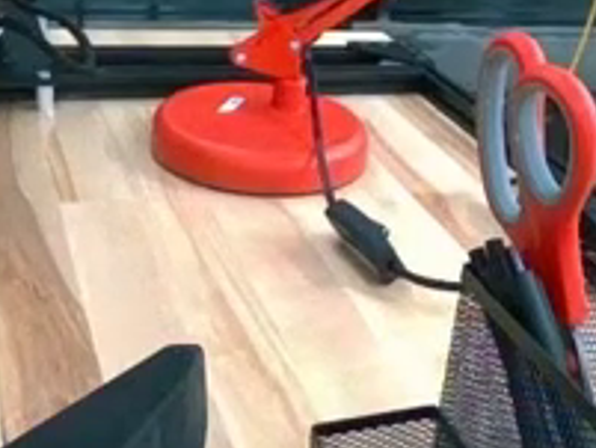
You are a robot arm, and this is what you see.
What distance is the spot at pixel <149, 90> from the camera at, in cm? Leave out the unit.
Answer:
74.9
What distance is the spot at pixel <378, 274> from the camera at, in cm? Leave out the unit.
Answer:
52.8
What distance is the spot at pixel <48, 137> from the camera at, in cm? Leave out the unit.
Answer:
65.8
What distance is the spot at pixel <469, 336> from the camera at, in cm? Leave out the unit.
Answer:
36.7
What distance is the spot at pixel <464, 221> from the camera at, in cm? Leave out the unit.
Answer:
60.9
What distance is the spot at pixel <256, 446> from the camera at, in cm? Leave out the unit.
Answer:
39.9
